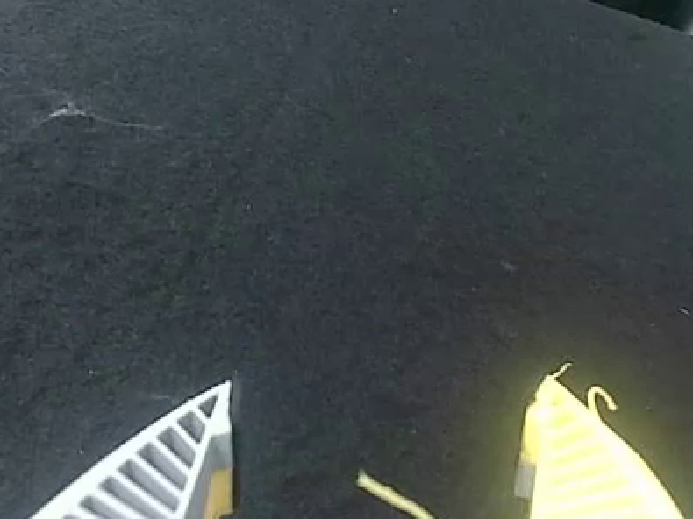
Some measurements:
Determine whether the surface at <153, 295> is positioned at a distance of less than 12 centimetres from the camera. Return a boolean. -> false
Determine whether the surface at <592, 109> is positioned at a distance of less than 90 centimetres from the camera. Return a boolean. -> true
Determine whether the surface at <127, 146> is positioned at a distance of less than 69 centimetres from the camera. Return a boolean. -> true
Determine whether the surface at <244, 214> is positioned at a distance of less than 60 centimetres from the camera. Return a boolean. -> true
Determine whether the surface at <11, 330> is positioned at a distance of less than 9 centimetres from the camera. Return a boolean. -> false
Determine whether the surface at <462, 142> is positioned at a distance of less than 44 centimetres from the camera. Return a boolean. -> true
